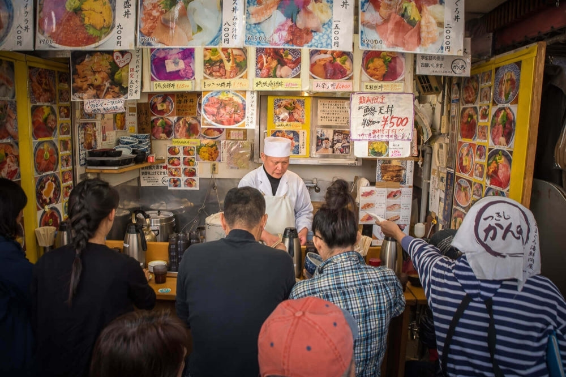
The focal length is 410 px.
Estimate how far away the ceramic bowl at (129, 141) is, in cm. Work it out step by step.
Edges: (118, 140), (138, 141)
Physical span across the line of sight ≈ 25.2 cm
Span in the image = √((138 − 118)² + (141 − 140)²) = 20 px
Depth = focal length × physical span / span in the image = 410 × 25.2 / 20 = 516.6 cm
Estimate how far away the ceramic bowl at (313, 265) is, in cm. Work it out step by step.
Edges: (310, 252), (310, 277)
Physical span across the line of sight ≈ 17.4 cm
Span in the image = 277 − 252 = 25 px
Depth = focal length × physical span / span in the image = 410 × 17.4 / 25 = 285.4 cm
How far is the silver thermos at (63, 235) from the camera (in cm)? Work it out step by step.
Edges: (66, 220), (62, 246)
Physical span across the line of sight ≈ 22.3 cm
Span in the image = √((66 − 62)² + (246 − 220)²) = 26 px
Depth = focal length × physical span / span in the image = 410 × 22.3 / 26 = 351.7 cm
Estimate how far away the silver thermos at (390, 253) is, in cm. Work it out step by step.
Edges: (385, 236), (399, 273)
Physical span across the line of sight ≈ 31.8 cm
Span in the image = √((399 − 385)² + (273 − 236)²) = 40 px
Depth = focal length × physical span / span in the image = 410 × 31.8 / 40 = 325.9 cm
